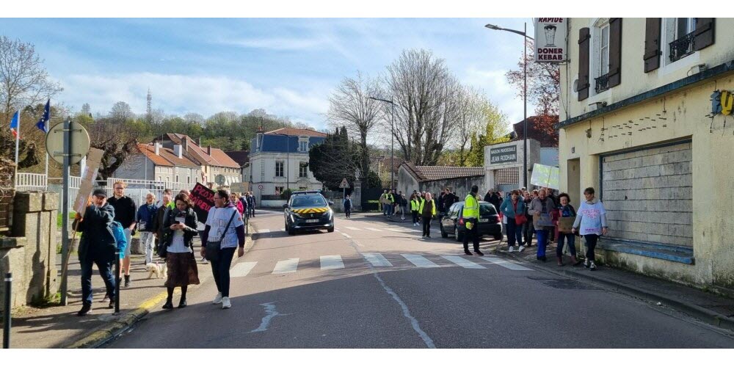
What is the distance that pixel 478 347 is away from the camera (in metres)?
6.05

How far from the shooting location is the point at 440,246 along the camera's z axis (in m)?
19.3

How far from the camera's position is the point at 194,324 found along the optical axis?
7785 millimetres

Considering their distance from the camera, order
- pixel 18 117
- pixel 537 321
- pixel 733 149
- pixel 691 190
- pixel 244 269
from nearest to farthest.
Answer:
pixel 537 321
pixel 733 149
pixel 691 190
pixel 244 269
pixel 18 117

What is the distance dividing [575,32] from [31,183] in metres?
15.3

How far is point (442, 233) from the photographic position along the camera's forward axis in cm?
2369

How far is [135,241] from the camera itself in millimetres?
16562

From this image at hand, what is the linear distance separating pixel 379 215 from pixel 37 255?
1513 inches

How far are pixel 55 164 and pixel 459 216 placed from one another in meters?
21.6

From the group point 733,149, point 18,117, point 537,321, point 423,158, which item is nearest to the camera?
point 537,321

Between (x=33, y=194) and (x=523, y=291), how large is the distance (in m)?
7.41

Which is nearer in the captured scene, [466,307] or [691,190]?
[466,307]

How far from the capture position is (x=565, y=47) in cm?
1593

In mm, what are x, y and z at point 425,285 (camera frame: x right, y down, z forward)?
(973, 1695, 10328)

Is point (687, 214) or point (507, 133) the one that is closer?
point (687, 214)

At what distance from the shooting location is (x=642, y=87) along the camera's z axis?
11.9m

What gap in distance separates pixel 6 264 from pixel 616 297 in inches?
341

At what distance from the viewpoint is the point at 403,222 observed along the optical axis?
3753cm

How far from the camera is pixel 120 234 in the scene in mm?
9484

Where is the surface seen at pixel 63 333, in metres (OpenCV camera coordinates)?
(-3.53, 1.74, 7.20)

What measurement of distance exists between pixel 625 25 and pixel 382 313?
8.52 metres

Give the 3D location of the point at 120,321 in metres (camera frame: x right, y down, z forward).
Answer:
(-3.13, 1.75, 7.86)

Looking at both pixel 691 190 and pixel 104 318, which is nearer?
pixel 104 318
